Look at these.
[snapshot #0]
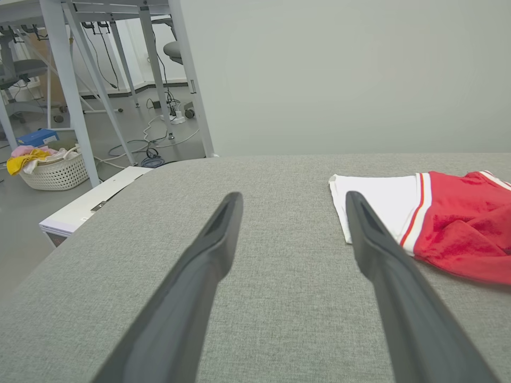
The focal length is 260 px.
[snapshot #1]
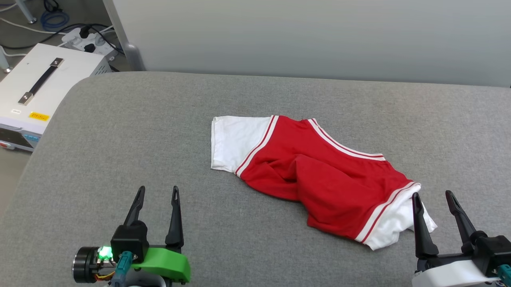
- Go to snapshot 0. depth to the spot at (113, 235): 34 cm
